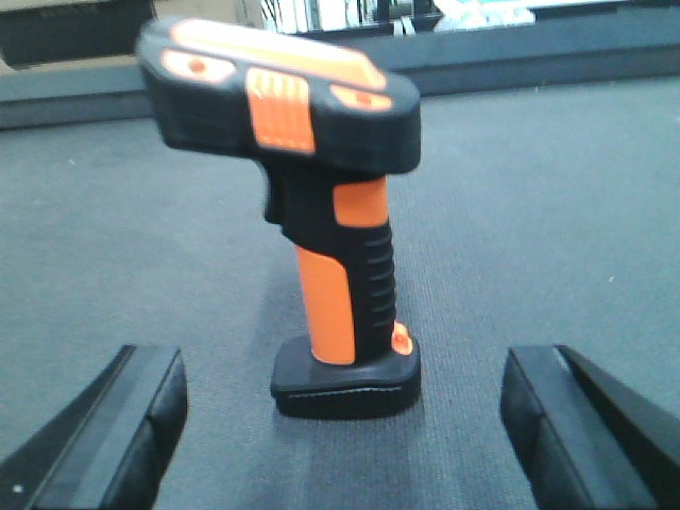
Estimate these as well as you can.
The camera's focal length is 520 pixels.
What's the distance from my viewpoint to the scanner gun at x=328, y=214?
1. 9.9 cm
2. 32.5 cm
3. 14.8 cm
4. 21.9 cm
4
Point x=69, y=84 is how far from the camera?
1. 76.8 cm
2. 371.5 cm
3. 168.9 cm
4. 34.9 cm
1
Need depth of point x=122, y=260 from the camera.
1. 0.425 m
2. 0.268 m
1
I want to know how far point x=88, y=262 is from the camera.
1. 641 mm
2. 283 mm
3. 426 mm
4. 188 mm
3
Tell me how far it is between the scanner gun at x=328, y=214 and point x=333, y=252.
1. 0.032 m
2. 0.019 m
2
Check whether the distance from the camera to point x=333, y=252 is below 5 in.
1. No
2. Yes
1
